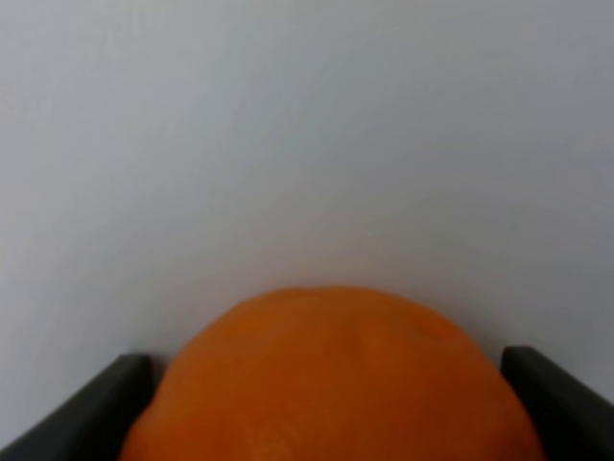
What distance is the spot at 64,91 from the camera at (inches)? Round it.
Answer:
4 inches.
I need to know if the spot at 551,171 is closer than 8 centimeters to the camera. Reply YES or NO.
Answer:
NO.
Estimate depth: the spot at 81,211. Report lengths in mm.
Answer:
114 millimeters.
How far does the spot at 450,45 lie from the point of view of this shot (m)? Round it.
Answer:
0.11 meters.
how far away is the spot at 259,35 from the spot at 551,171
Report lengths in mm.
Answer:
63 millimeters.
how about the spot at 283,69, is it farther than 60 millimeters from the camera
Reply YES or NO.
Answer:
YES.
